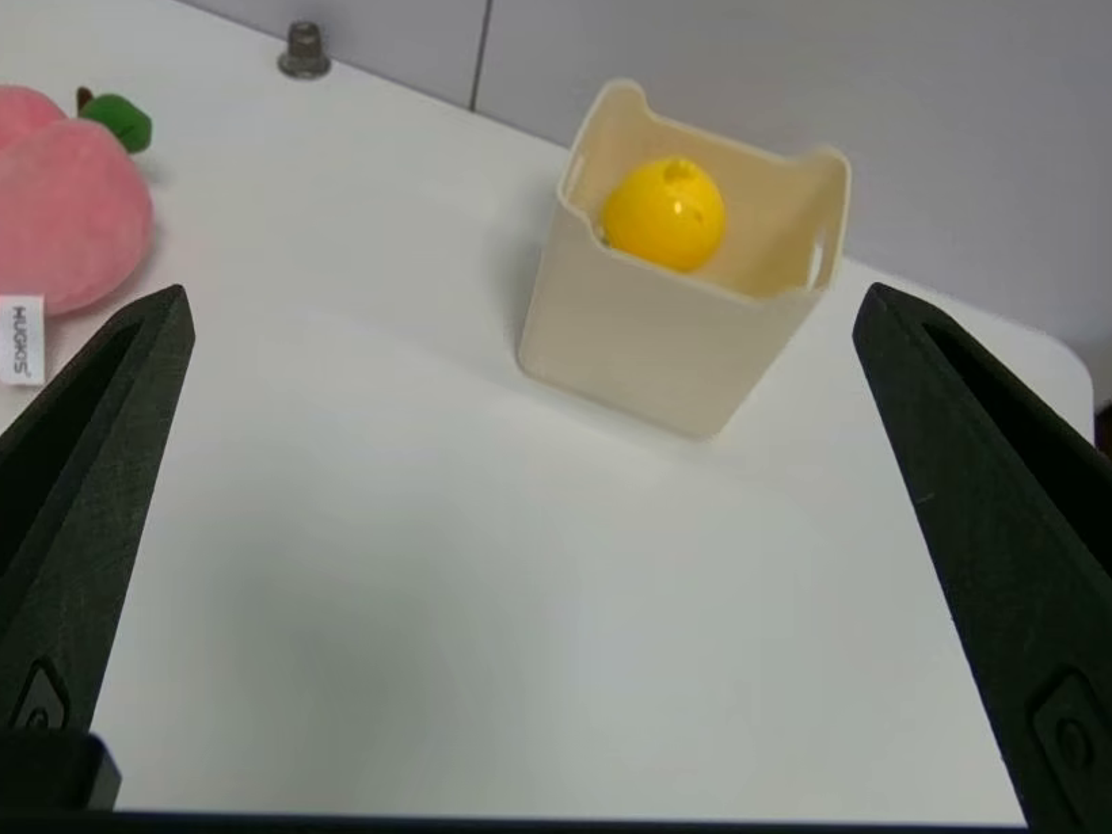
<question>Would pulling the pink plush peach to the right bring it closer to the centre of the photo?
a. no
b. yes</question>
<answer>b.</answer>
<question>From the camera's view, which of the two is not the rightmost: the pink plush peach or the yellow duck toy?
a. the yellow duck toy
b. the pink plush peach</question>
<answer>b.</answer>
